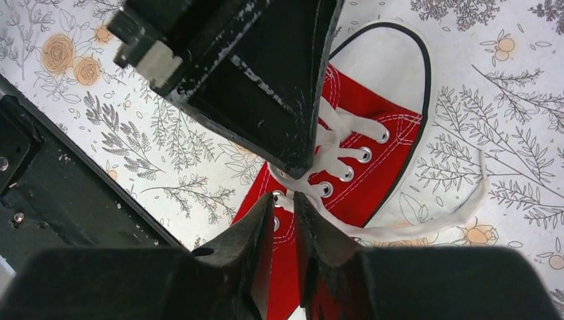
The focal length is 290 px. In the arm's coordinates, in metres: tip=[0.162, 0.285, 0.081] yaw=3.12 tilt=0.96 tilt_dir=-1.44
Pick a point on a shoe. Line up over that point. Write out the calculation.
Shoe: pixel (376, 95)
Going straight down, the gripper lands at: (290, 196)
Offset right in the picture ≈ 0.051 m
Offset up in the picture ≈ 0.061 m
Picture right, in the arm's axes = (cos(yaw), sin(yaw)) = (cos(3.12), sin(3.12)) = (-1.000, 0.022)
Picture up, in the arm's axes = (-sin(yaw), cos(yaw)) = (-0.022, -1.000)
Move = offset right × picture right + offset up × picture up = 0.051 × (-1.000, 0.022) + 0.061 × (-0.022, -1.000) = (-0.052, -0.060) m
New position = tip + move = (0.162, 0.285) + (-0.052, -0.060) = (0.110, 0.225) m
Length of the move = √((-0.052)² + (-0.060)²) = 0.079 m
Lined up before moving (within 0.02 m)? 0.079 ≥ 0.02, so no
